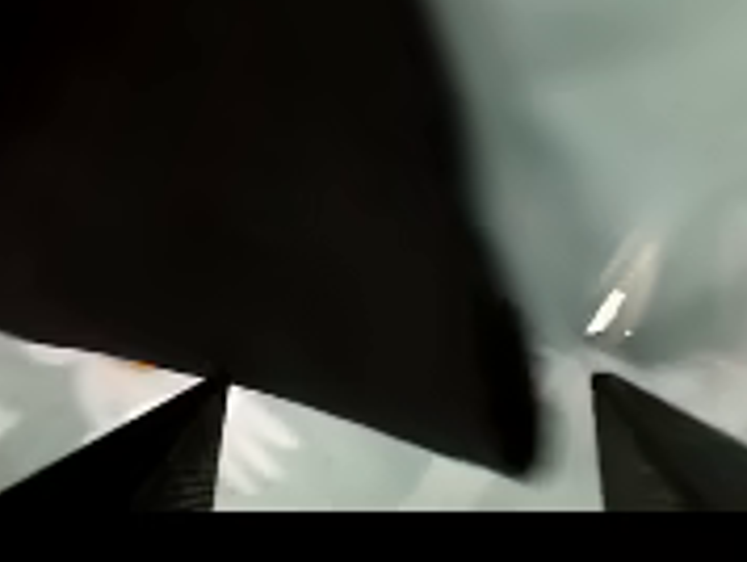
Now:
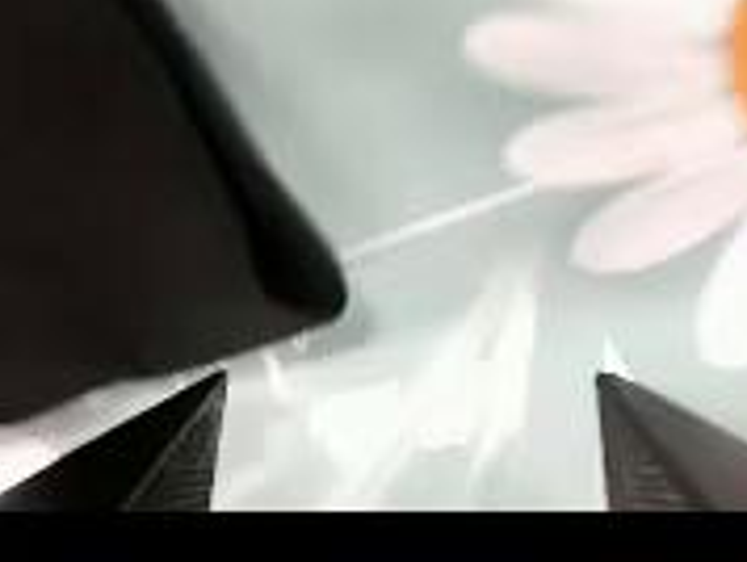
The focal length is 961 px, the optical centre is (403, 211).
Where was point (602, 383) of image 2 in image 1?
on the gripper
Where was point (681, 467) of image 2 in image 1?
on the gripper
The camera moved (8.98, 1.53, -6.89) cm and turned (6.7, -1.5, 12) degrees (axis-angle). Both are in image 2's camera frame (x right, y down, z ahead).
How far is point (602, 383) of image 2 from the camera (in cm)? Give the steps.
Match in image 1: it moves with the camera, so can't triangulate
Depth by eye ≈ 19.3 cm
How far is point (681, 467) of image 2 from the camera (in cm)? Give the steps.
Match in image 1: it moves with the camera, so can't triangulate
Depth by eye ≈ 15.4 cm
